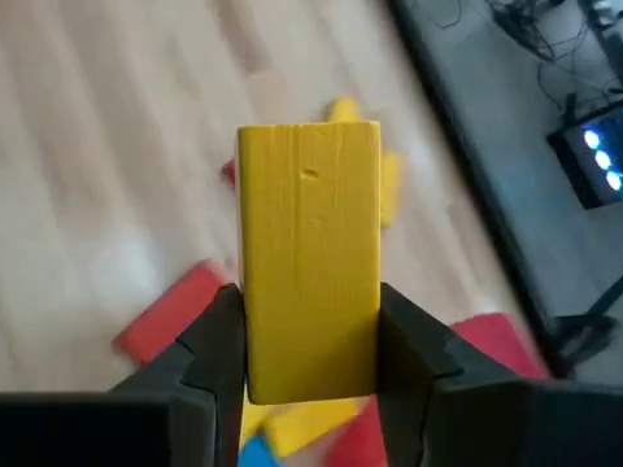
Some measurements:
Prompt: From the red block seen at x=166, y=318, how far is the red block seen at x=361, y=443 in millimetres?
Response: 165 millimetres

